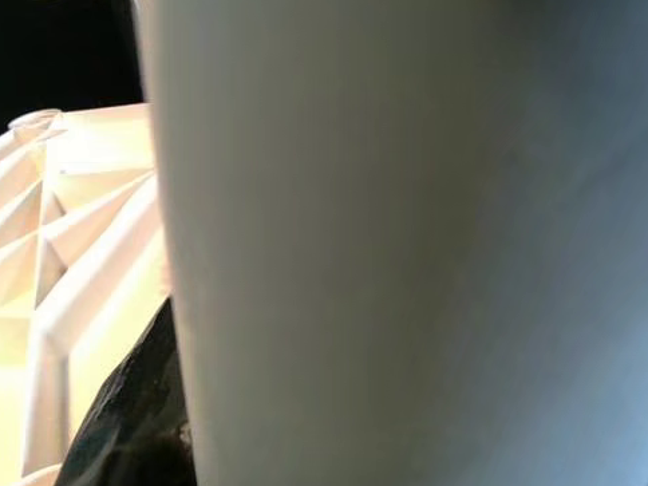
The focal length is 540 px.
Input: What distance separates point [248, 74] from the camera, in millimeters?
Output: It's 60 mm away.
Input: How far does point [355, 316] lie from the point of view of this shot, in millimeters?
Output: Close to 61 mm.
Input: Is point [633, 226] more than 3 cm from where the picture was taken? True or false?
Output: True
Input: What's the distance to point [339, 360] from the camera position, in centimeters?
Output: Close to 6 cm.
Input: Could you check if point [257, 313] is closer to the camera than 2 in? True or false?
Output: False
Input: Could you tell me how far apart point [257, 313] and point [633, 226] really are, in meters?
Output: Around 0.04 m.
